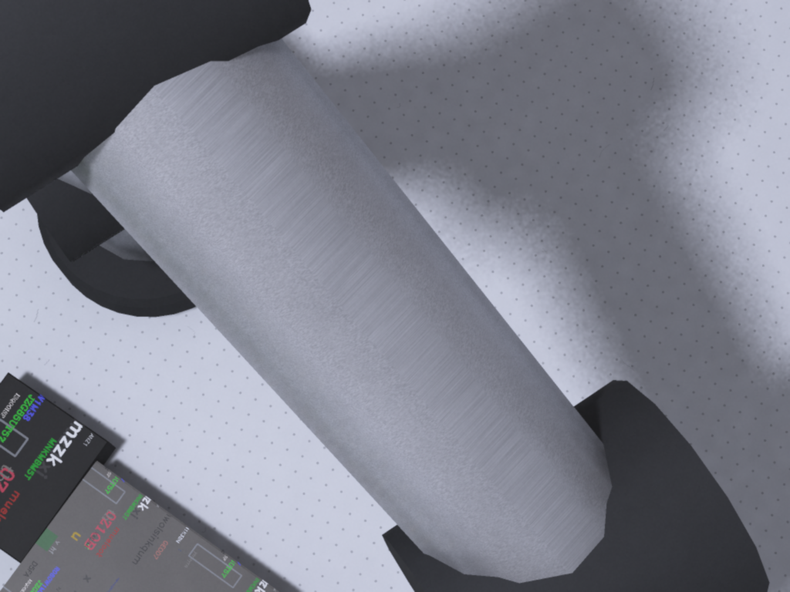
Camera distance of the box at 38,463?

roughly 1007mm

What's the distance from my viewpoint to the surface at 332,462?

roughly 1036mm

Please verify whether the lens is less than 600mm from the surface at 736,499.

no

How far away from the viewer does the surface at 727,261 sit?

roughly 1061mm

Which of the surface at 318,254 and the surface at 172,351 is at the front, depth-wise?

the surface at 318,254

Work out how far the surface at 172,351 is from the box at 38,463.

roughly 101mm

